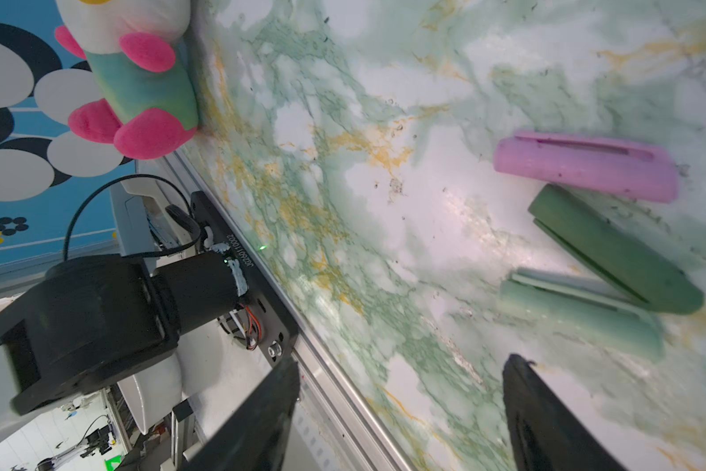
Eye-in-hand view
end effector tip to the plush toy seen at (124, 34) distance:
0.296 m
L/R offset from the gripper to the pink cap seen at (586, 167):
right 0.068 m
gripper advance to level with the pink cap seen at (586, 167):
0.039 m
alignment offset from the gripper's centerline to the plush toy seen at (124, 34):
left 0.206 m; up 0.094 m
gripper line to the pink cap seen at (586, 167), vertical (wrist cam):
up 0.051 m
